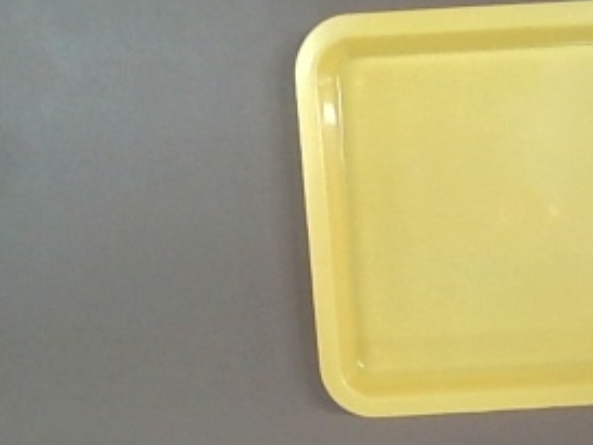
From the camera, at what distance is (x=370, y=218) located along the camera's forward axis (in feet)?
1.914

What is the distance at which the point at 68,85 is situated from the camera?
60.8 centimetres

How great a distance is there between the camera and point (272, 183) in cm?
59.1

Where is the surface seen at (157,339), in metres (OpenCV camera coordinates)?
(-0.096, 0.084, 0.610)

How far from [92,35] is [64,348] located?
0.215m

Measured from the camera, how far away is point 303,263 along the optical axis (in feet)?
1.941

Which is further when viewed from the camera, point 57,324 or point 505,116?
point 57,324

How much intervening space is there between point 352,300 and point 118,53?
22.7 cm

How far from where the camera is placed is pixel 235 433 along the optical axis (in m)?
0.606

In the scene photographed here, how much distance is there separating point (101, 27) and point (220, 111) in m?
0.095

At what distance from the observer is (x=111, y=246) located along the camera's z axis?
61.1 cm

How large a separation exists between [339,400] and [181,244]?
0.505 feet

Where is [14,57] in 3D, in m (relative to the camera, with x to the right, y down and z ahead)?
(-0.184, -0.107, 0.612)

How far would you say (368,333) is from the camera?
23.16 inches

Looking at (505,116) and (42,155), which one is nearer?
(505,116)

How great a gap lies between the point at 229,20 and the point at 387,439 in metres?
0.306

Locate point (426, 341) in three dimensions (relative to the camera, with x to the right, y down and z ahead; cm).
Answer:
(9.2, 8.4, 58.3)

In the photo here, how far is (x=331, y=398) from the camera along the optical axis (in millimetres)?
594

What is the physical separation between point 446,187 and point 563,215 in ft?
0.272

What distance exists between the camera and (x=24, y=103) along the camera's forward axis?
24.15 inches

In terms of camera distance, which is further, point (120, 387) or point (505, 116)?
point (120, 387)
